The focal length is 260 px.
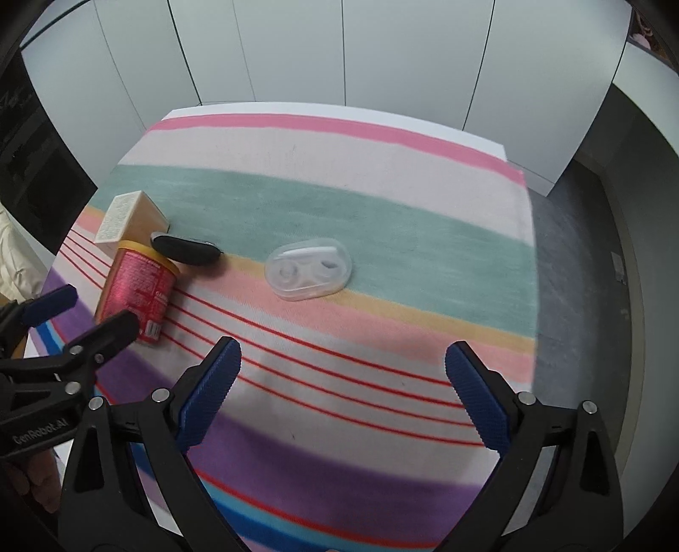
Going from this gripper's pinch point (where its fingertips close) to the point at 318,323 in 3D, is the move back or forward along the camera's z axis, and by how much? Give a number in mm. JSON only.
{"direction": "forward", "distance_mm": 36}

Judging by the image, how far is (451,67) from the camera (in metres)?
0.60

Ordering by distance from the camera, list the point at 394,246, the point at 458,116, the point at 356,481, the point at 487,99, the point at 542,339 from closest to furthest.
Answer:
the point at 356,481, the point at 394,246, the point at 542,339, the point at 487,99, the point at 458,116

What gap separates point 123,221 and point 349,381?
205 millimetres

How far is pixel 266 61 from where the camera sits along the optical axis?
81.9cm

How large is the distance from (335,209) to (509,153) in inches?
36.84

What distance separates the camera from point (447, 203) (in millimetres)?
208

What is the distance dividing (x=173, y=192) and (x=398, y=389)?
27.8 centimetres

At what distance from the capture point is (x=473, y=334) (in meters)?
0.16

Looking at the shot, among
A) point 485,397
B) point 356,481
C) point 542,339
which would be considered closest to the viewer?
point 485,397

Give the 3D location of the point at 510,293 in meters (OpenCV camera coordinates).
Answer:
(0.129, 0.020, 0.167)

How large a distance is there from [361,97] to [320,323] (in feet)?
3.22

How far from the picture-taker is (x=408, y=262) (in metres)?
0.18

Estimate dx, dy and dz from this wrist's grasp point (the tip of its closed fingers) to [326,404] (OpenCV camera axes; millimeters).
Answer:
(-9, 46, 11)

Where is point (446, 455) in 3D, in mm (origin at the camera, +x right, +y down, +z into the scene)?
(66, 116, 120)

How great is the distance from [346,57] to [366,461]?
3.449ft

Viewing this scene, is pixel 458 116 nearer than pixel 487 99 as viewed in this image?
No

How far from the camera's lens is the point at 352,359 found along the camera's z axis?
0.503 ft

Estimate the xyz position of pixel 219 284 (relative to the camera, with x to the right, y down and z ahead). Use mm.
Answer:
(-90, 13, 180)

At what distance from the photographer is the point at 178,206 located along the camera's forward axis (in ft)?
0.72

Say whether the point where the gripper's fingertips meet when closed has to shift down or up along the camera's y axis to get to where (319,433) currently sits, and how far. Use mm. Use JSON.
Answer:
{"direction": "down", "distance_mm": 62}

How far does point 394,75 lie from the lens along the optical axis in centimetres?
72.0

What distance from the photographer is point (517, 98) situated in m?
0.57

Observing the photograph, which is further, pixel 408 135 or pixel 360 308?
pixel 408 135

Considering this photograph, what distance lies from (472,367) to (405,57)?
3.063 feet

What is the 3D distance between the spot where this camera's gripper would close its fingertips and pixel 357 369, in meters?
0.03

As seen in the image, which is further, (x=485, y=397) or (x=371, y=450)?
(x=371, y=450)
